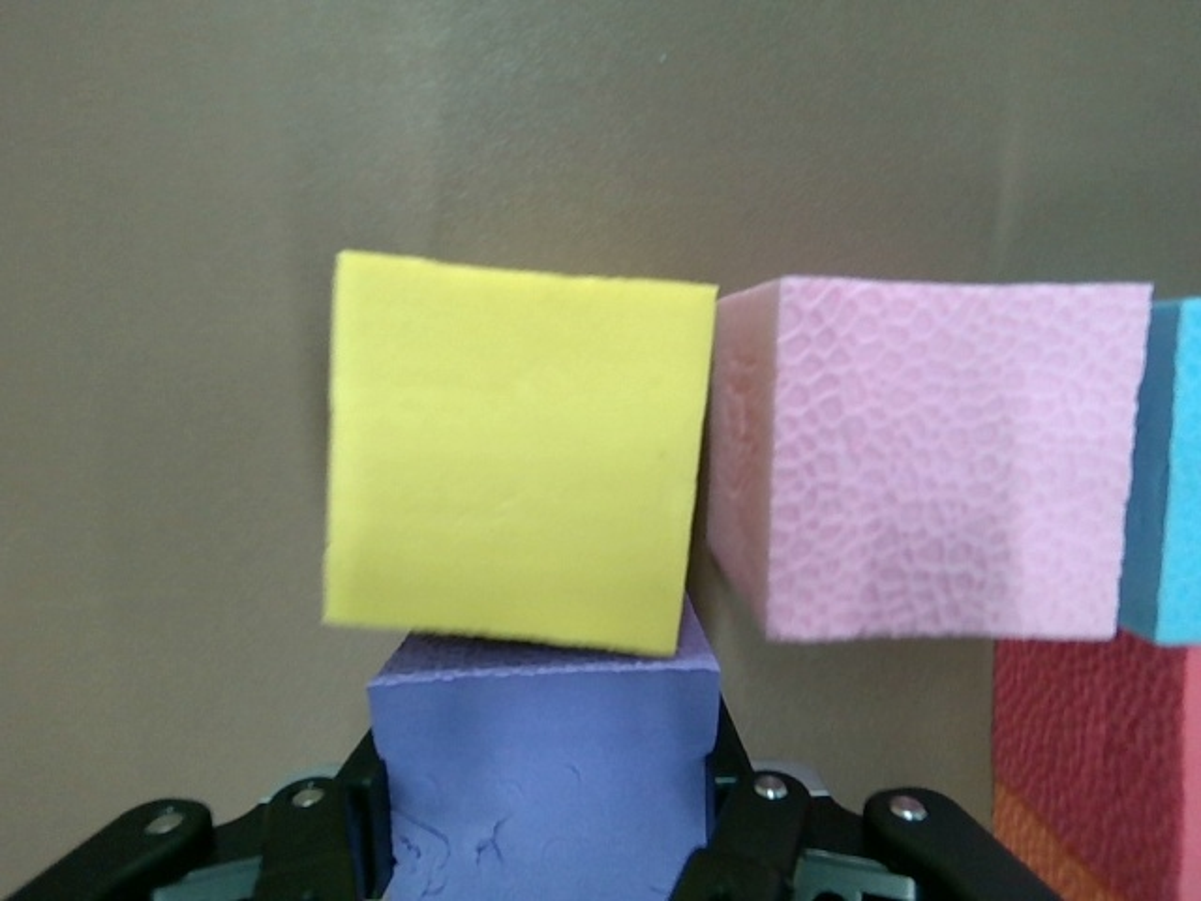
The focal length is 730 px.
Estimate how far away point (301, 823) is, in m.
0.10
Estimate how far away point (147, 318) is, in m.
0.17
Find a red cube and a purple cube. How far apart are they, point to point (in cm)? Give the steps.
Red cube: pixel (1098, 751), depth: about 15.0 cm
Purple cube: pixel (545, 763), depth: about 12.5 cm
Offset in the image plane: about 11.4 cm
Depth offset = 15.0 - 12.5 = 2.5 cm
Total distance = sqrt(offset in the image plane^2 + depth offset^2) = sqrt(11.4^2 + 2.5^2) = 11.7 cm
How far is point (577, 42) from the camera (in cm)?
16.3
